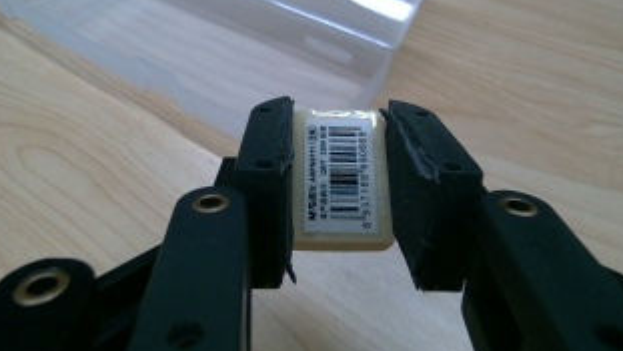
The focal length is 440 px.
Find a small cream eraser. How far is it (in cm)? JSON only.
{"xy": [341, 183], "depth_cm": 9.4}
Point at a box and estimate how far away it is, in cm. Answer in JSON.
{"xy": [175, 3], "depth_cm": 25.7}
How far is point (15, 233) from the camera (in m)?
0.159
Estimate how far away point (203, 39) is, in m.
0.235
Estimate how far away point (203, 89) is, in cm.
20.8
